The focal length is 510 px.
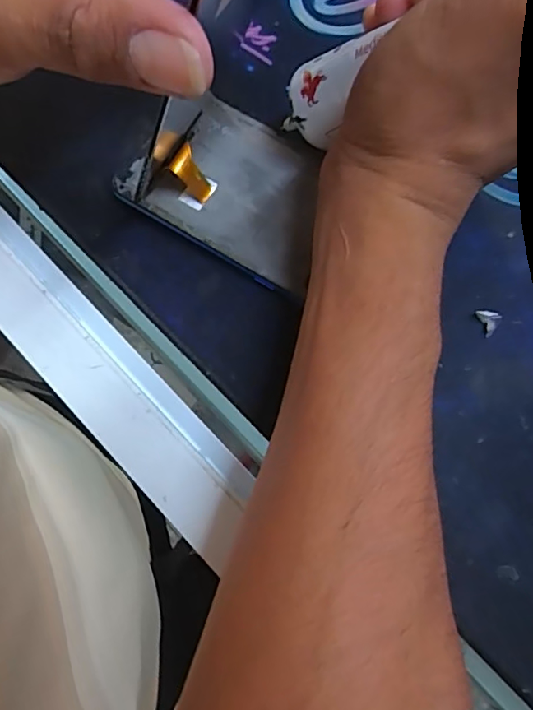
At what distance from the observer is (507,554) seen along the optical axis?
21.9cm

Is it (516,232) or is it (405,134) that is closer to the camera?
(405,134)

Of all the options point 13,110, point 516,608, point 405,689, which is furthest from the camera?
point 13,110

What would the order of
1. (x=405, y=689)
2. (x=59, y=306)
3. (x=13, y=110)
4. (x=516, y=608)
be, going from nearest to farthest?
(x=405, y=689) < (x=516, y=608) < (x=59, y=306) < (x=13, y=110)

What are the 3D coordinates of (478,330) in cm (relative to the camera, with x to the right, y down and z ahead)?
(10.0, -1.2, 24.1)

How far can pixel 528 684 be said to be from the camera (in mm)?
206

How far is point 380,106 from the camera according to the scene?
6.03 inches

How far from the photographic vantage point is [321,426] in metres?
0.159

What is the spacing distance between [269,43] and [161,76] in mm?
184

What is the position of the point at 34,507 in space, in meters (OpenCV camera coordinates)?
(-0.110, 0.072, 0.244)

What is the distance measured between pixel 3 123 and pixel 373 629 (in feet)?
0.929

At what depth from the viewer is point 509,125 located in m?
0.149

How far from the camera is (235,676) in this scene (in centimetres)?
14.4

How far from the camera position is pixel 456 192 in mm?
165

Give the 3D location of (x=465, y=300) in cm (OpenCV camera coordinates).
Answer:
(9.5, -2.6, 24.4)

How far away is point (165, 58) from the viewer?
11.9cm

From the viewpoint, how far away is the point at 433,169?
15.8 centimetres

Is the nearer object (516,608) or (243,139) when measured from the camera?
(516,608)

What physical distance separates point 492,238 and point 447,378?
0.074m

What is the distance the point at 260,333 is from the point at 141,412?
64mm

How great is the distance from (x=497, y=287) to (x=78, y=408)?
0.667ft

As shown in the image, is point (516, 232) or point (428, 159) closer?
point (428, 159)

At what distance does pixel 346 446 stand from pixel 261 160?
160 mm
